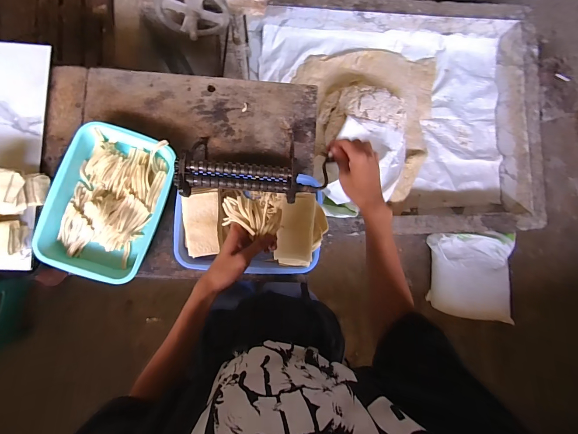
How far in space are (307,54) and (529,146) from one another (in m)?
1.222

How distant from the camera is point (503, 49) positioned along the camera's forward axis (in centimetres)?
163.4

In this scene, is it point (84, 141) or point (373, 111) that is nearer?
point (84, 141)

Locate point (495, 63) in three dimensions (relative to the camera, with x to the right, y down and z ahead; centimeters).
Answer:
(116.0, -86.1, 168.8)

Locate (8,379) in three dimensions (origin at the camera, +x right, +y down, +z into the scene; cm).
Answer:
(-125.9, 72.8, 134.7)

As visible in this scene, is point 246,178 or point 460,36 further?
point 460,36

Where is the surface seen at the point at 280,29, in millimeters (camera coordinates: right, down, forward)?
(-43, -952, 1531)

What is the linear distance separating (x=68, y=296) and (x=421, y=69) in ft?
7.100

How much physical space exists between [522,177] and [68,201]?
1.892 metres

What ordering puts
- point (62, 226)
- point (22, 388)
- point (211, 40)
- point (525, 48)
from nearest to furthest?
point (62, 226) → point (211, 40) → point (22, 388) → point (525, 48)

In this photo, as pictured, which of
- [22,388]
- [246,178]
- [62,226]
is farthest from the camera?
[22,388]

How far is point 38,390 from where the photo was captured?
1408 mm

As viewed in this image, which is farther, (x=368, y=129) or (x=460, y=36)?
(x=460, y=36)

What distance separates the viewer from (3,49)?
660mm

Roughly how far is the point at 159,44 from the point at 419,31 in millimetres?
1313

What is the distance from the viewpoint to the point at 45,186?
0.637m

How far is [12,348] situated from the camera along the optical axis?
1350 millimetres

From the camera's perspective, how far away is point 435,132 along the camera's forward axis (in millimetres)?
1658

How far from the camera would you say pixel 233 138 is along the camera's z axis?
70.4cm

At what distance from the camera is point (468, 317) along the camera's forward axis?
160.7cm

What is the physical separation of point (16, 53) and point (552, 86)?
221.1 cm

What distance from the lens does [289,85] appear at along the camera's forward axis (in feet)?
2.372

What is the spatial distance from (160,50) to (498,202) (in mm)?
1799
